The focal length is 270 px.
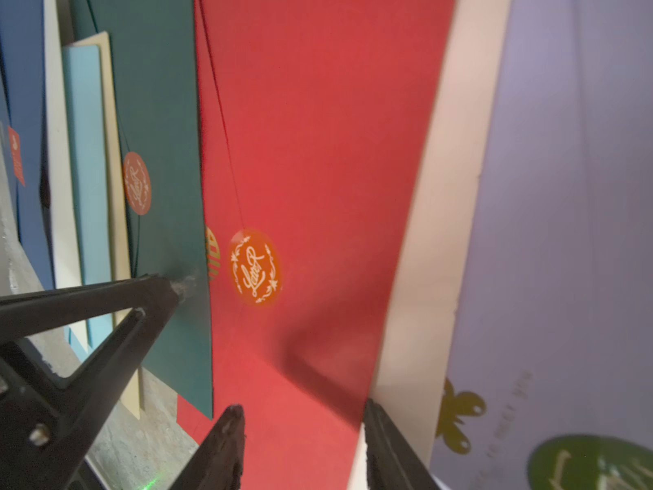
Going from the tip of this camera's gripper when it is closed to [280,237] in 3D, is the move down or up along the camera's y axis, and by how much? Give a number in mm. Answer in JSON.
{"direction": "up", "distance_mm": 58}

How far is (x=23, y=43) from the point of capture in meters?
0.163

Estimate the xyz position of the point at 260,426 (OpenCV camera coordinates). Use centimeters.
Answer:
(-3.2, 8.3, 12.7)

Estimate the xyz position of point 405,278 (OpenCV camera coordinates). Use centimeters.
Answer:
(2.4, 1.0, 8.6)

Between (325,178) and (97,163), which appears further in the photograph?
(97,163)

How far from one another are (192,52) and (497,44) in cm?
10.7

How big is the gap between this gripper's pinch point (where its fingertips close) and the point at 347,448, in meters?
0.028

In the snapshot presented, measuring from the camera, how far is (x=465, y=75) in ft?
0.237

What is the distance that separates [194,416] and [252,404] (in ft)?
0.183

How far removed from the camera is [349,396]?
10.1 centimetres

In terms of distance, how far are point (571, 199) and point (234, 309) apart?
0.390 feet

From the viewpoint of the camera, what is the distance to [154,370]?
0.551ft

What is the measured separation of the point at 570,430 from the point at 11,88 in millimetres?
343

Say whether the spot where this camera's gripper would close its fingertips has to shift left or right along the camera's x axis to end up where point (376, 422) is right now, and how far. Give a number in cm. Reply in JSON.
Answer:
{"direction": "right", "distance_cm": 2.3}

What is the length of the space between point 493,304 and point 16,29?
0.295m

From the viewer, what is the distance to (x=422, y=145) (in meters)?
0.079

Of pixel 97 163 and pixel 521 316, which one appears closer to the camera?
pixel 521 316

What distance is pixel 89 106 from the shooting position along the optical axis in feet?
0.480

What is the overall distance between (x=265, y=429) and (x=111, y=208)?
0.492ft

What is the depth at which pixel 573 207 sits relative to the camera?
2.63 inches

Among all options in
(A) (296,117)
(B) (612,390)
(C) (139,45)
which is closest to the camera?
(B) (612,390)

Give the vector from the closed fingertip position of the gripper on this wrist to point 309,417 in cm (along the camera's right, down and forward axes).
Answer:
(0.1, 1.2, 2.0)

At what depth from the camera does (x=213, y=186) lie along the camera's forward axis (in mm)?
117

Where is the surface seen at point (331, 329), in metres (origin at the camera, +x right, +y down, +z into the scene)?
(0.001, 0.029, 0.101)

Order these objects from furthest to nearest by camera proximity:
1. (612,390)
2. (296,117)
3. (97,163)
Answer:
(97,163)
(296,117)
(612,390)

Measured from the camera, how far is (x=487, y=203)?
0.074m

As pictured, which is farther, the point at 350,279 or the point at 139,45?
the point at 139,45
